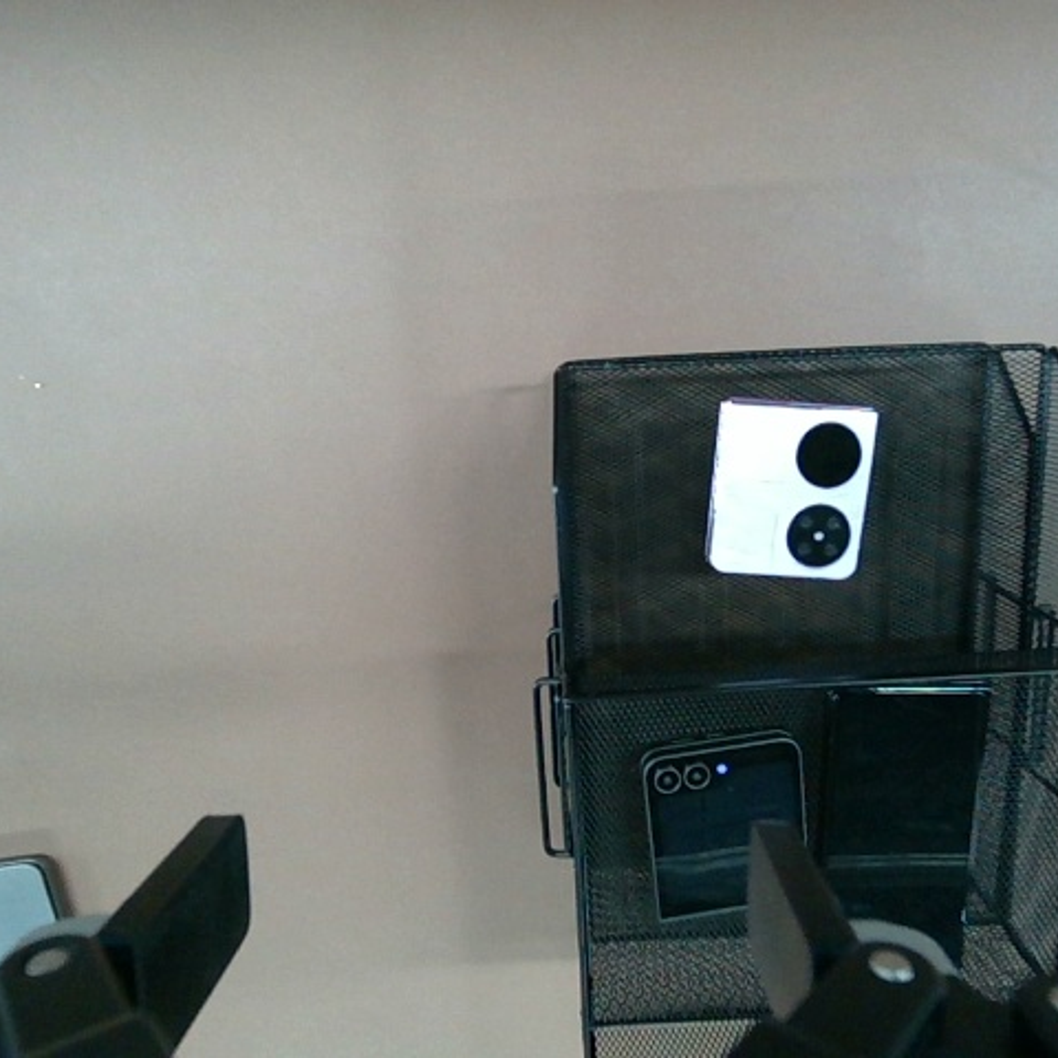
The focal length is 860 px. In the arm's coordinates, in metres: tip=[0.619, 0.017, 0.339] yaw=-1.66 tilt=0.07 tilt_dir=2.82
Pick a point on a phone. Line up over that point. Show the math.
Phone: at (717, 787)
Where the gripper would land: (547, 529)
Error right in the picture ≈ 0.078 m
Error up in the picture ≈ -0.092 m
Picture right, in the arm's axes = (cos(yaw), sin(yaw)) = (cos(-1.66), sin(-1.66)) = (-0.089, -0.996)
Picture up, in the arm's axes = (-sin(yaw), cos(yaw)) = (0.996, -0.089)
Move = error right × picture right + error up × picture up = 0.078 × (-0.089, -0.996) + (-0.092) × (0.996, -0.089) = (-0.099, -0.069) m
Target = tip + move = (0.619, 0.017) + (-0.099, -0.069) = (0.520, -0.052) m
Distance to move = √((-0.099)² + (-0.069)²) = 0.121 m
Lined up before moving (within 0.02 m)? 0.121 ≥ 0.02, so no
